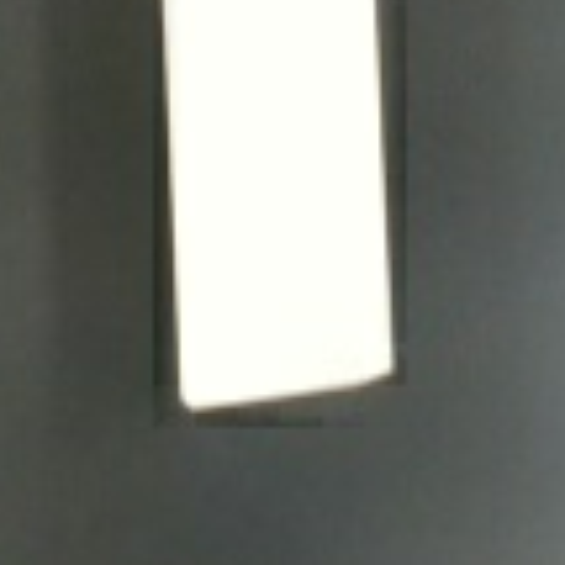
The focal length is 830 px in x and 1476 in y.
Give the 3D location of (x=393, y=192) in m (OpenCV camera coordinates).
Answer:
(0.020, -0.009, 0.155)

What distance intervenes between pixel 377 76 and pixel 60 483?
0.228 feet

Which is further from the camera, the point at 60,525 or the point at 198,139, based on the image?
the point at 60,525

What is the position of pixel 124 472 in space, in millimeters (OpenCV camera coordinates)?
(-28, 19, 148)

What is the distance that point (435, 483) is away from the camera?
0.151 m

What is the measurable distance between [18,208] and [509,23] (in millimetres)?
92

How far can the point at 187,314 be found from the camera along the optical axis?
119 millimetres

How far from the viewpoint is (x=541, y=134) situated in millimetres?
157

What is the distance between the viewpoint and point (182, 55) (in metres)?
0.121

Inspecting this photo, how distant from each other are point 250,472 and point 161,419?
0.056 ft

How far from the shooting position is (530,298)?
0.155 metres

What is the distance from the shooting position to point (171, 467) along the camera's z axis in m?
0.149

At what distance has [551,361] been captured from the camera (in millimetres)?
154

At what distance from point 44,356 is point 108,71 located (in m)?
0.031

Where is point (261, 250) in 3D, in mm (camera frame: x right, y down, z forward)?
(-3, -3, 120)

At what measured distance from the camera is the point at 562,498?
153mm

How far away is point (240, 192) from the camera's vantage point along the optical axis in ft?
0.395

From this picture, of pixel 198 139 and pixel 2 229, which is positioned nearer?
pixel 198 139

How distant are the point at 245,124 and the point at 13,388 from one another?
56 mm
